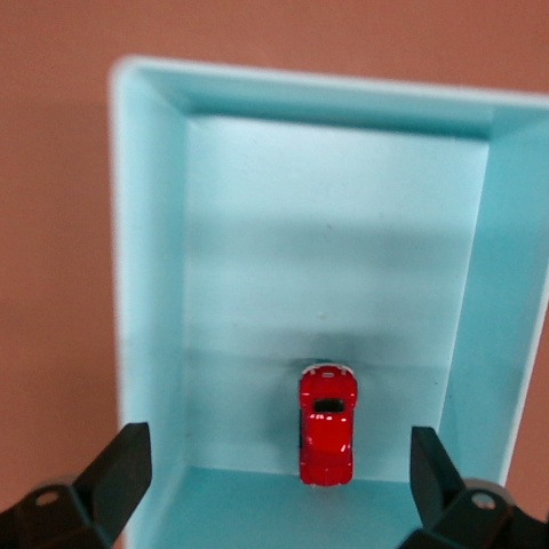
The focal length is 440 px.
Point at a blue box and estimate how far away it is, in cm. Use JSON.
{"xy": [151, 264], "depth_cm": 27.8}
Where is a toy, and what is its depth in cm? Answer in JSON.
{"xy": [327, 426], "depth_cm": 33.9}
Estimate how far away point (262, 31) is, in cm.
30.0
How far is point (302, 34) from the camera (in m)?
0.30
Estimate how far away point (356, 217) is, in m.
0.33
